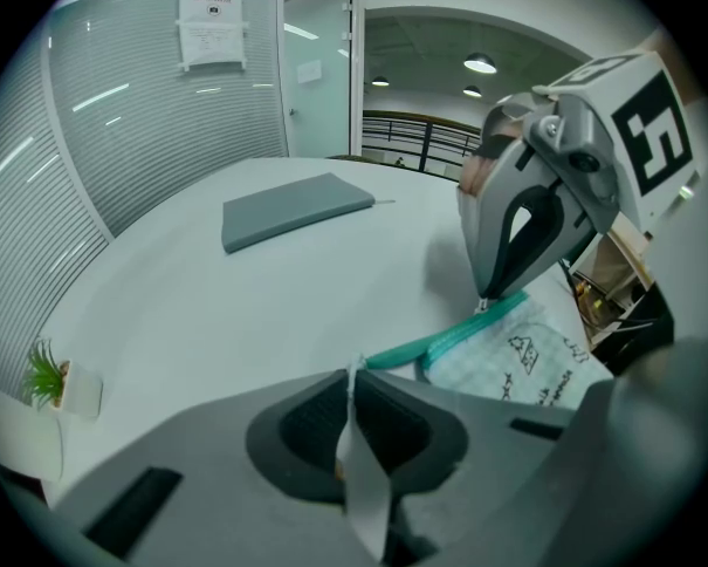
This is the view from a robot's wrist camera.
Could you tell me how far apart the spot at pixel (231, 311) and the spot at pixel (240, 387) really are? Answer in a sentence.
The distance from the spot at pixel (231, 311) to the spot at pixel (240, 387) is 69 mm.
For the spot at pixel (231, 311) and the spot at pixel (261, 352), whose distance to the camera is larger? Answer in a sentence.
Checking the spot at pixel (231, 311) against the spot at pixel (261, 352), the farther from the camera turns out to be the spot at pixel (231, 311).
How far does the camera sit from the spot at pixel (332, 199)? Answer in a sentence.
Measured from the camera, the spot at pixel (332, 199) is 245 mm away.
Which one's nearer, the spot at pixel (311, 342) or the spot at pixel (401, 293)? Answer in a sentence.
Of the spot at pixel (401, 293) and the spot at pixel (311, 342), the one nearer the lens is the spot at pixel (311, 342).
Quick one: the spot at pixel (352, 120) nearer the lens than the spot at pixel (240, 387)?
no
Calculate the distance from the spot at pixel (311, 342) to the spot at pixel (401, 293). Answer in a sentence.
Going straight from the spot at pixel (311, 342) to the spot at pixel (401, 293) covers 87 mm.
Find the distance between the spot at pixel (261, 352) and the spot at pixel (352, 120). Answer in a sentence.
Going straight from the spot at pixel (261, 352) to the spot at pixel (352, 120) covers 2220 mm.
